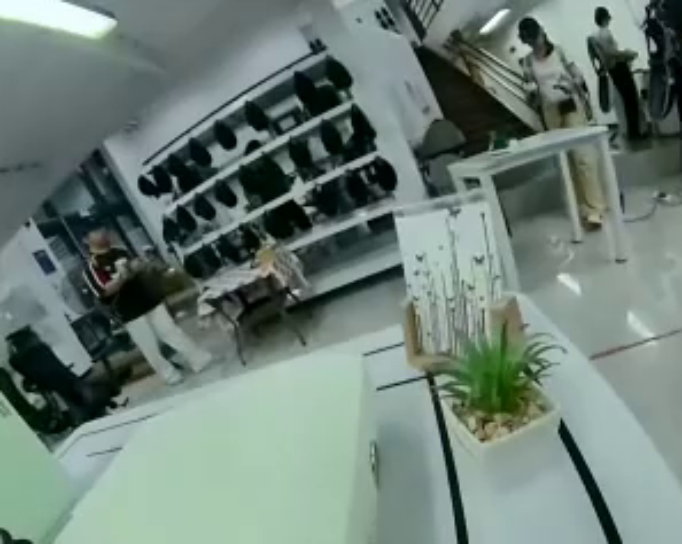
Question: Distance between the spot at pixel (x=373, y=242) and the spot at pixel (x=363, y=104) please
1) 1.43 m
2) 6.03 m
3) 2.31 m
4) 3.73 m
Answer: 1) 1.43 m

Question: Quick one: depth of the spot at pixel (x=363, y=104)?
1) 1.91 m
2) 0.81 m
3) 2.94 m
4) 1.25 m
Answer: 3) 2.94 m

Question: How far away from the viewer does the spot at pixel (x=373, y=242) sit?
1) 3.92 m
2) 1.81 m
Answer: 1) 3.92 m

Question: How far is the spot at pixel (x=414, y=129) beyond the spot at pixel (x=529, y=496) as seen from the camera?
1) 4.97 m
2) 1.23 m
3) 2.47 m
Answer: 1) 4.97 m

Question: From the spot at pixel (x=414, y=129), how far is the spot at pixel (x=352, y=244)?
1) 0.82 m
2) 1.34 m
3) 0.51 m
4) 2.18 m
Answer: 4) 2.18 m

Question: what's the real distance the spot at pixel (x=230, y=141) to the spot at pixel (x=389, y=157)
1) 1.30 m
2) 3.64 m
3) 2.18 m
Answer: 1) 1.30 m

Question: From where the camera stands, is the spot at pixel (x=352, y=244) or the spot at pixel (x=389, y=157) closer?
1) the spot at pixel (x=352, y=244)
2) the spot at pixel (x=389, y=157)
Answer: 2) the spot at pixel (x=389, y=157)

